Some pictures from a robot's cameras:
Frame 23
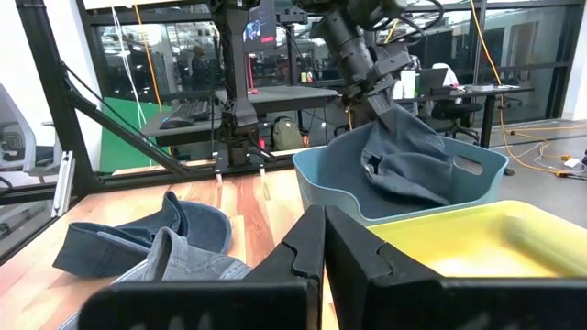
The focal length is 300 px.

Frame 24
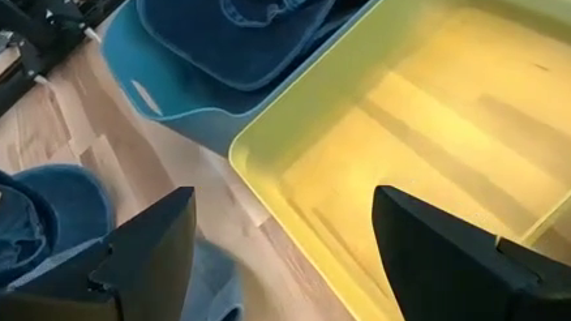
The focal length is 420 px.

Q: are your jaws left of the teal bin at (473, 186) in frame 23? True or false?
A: true
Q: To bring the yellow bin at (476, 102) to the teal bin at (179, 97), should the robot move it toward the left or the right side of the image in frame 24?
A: left
